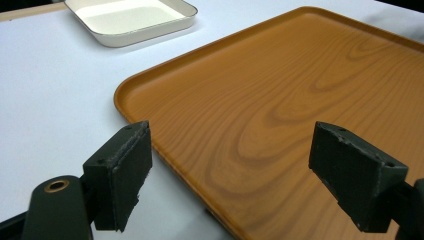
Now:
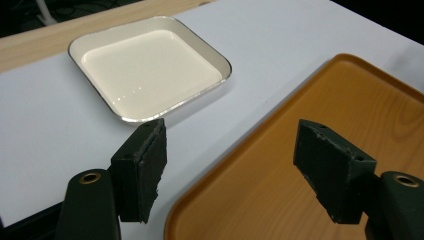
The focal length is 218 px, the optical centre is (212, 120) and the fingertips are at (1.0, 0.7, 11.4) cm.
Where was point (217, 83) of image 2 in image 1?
[181, 18]
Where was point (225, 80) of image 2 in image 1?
[189, 17]
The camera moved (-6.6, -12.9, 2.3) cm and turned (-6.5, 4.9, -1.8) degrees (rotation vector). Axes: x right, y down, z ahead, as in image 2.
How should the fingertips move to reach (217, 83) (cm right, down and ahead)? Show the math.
Same point in image 1: (181, 18)
Lens distortion: small
Corrected for the turn = (181, 18) rotated by (6.5, -4.9, 1.8) degrees = (163, -17)
Disparity in y = -17 - 83 = -100 px
Pixels from centre = -17 - 120 = -137 px
Depth = (focal length · move down - pixels from centre · move ahead) / disparity = (218 · (-12.9) - (-137) · 2.3) / (-100) = (-2812.2 - (-315.1)) / (-100) = -2497.1 / (-100) = 25.0 cm
Right of the camera = (x - centre x) · depth / focal length = (217 - 212) · 25.0 / 218 = 0.6 cm
Down from the camera = (y - centre y) · depth / focal length = (83 - 120) · 25.0 / 218 = -4.2 cm
Offset = (right, down, depth) - fingertips = (0.6, -4.2, 25.0) - (1.0, 0.7, 11.4) = (-0.4, -4.9, 13.6) cm
Between the fingers? no
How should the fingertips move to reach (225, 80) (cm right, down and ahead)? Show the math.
Same point in image 1: (189, 17)
Lens distortion: small
Corrected for the turn = (189, 17) rotated by (6.5, -4.9, 1.8) degrees = (172, -18)
Disparity in y = -18 - 80 = -98 px
Pixels from centre = -18 - 120 = -138 px
Depth = (focal length · move down - pixels from centre · move ahead) / disparity = (218 · (-12.9) - (-138) · 2.3) / (-98) = (-2812.2 - (-317.4)) / (-98) = -2494.8 / (-98) = 25.5 cm
Right of the camera = (x - centre x) · depth / focal length = (225 - 212) · 25.5 / 218 = 1.5 cm
Down from the camera = (y - centre y) · depth / focal length = (80 - 120) · 25.5 / 218 = -4.7 cm
Offset = (right, down, depth) - fingertips = (1.5, -4.7, 25.5) - (1.0, 0.7, 11.4) = (0.5, -5.4, 14.1) cm
Between the fingers? no
